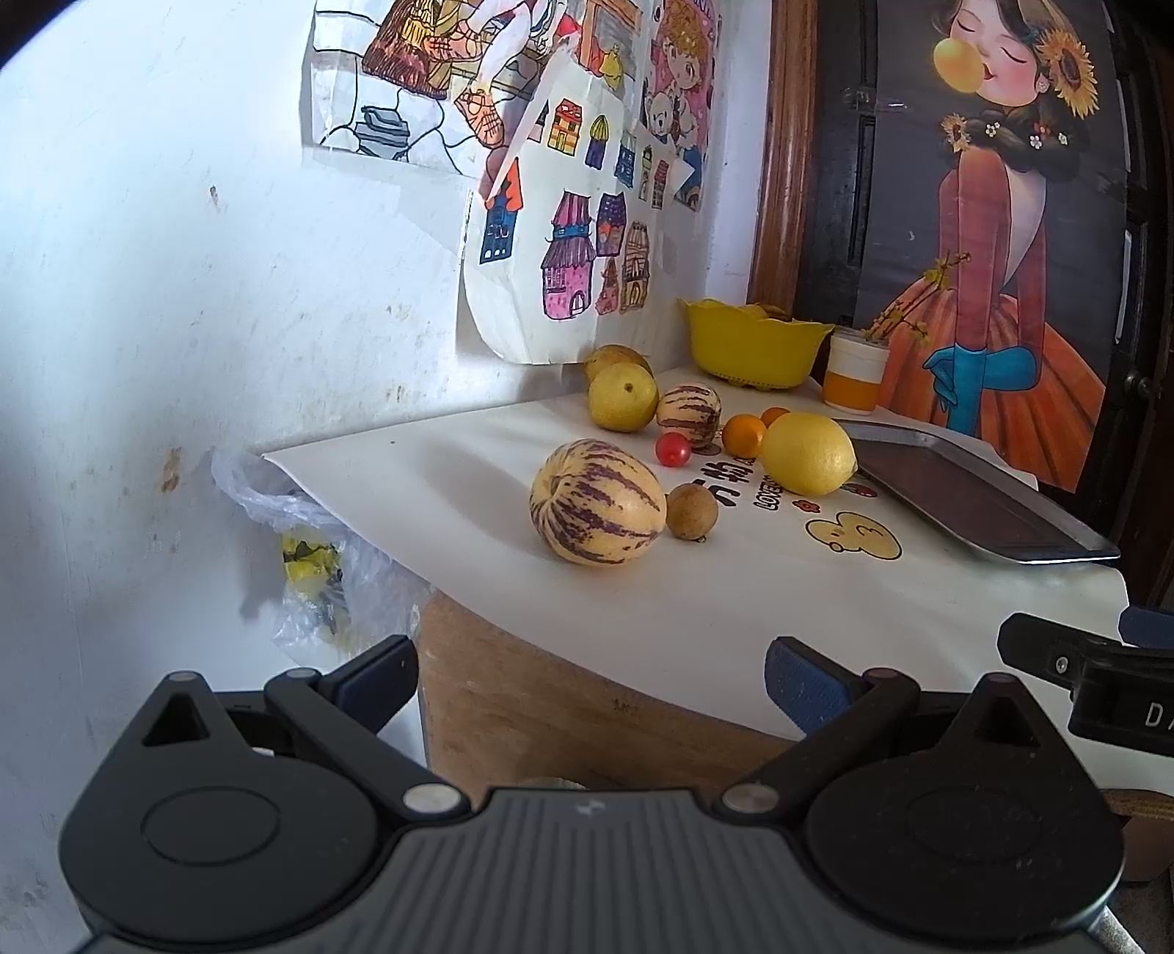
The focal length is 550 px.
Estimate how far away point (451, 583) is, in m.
0.176
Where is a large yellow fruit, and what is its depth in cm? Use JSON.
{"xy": [596, 505], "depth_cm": 18.5}
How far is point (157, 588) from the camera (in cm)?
17.8
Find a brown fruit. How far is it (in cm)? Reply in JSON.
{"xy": [690, 518], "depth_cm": 23.8}
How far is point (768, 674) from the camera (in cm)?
12.9
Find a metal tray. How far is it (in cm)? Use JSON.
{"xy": [960, 492], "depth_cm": 37.6}
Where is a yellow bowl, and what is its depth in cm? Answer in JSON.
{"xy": [743, 346], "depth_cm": 60.0}
